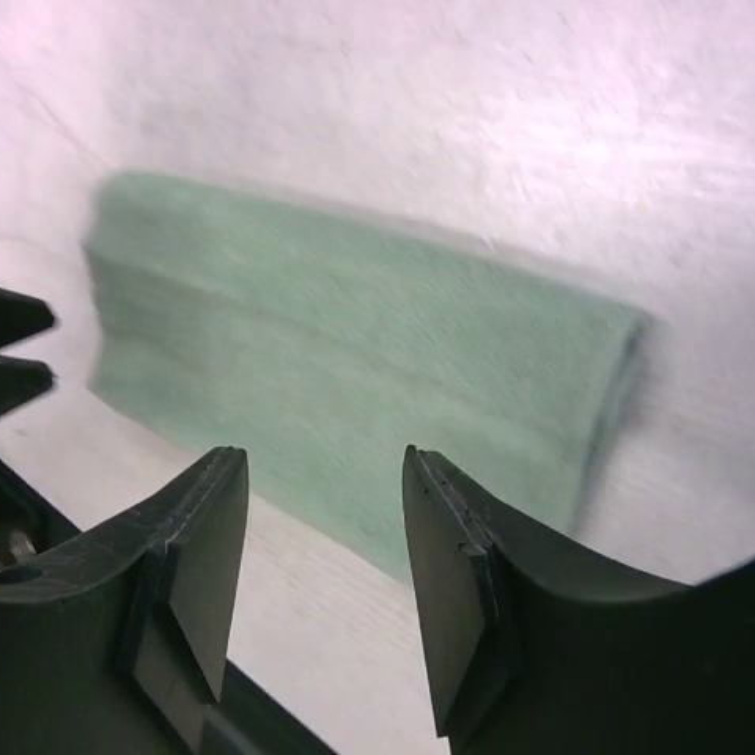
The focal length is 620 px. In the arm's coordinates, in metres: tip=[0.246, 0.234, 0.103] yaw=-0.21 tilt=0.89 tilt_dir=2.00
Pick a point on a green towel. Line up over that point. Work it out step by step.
Green towel: at (320, 342)
Spot straight below the gripper: (482, 383)
Gap right in the image ≈ -0.076 m
Gap up in the image ≈ 0.009 m
Image right, in the arm's axes = (cos(yaw), sin(yaw)) = (cos(-0.21), sin(-0.21)) = (0.978, -0.208)
Image up, in the arm's axes = (-sin(yaw), cos(yaw)) = (0.208, 0.978)
Move = gap right * image right + gap up * image up = -0.076 * (0.978, -0.208) + 0.009 * (0.208, 0.978) = (-0.072, 0.025) m
Target = tip + move = (0.246, 0.234) + (-0.072, 0.025) = (0.174, 0.259) m
Length of the move = sqrt((-0.072)^2 + 0.025^2) = 0.076 m
Lined up before the move (within 0.02 m)? 0.076 >= 0.02, so no
